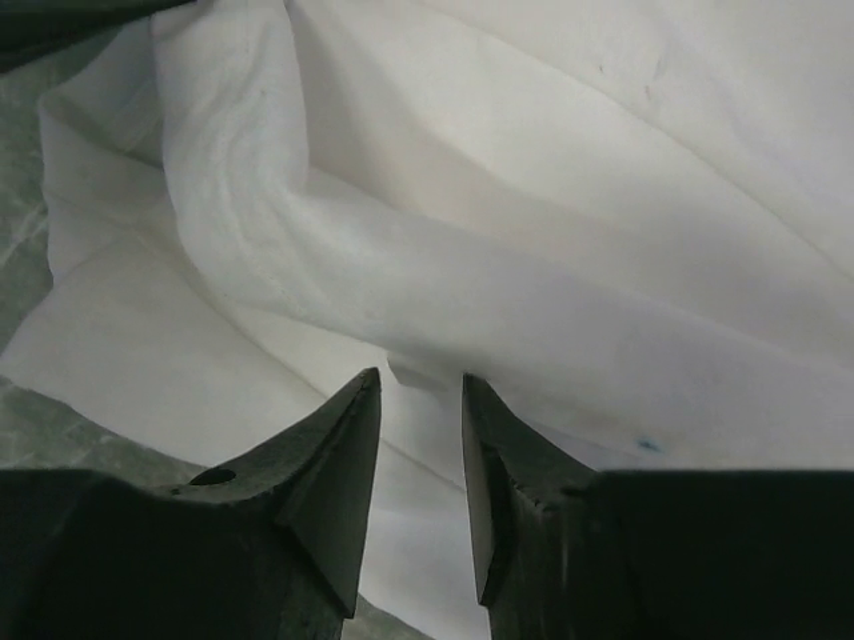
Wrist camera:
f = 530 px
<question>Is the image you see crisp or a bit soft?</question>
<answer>A bit soft</answer>
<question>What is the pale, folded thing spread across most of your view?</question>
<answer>It is a piece of white cloth, possibly a garment.</answer>
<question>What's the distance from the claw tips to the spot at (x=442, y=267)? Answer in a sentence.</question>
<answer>Measured from the fingertips, the spot at (x=442, y=267) is 3.4 cm away.</answer>
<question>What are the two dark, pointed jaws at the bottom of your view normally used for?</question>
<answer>They are gripper fingers, used for grasping and holding objects.</answer>
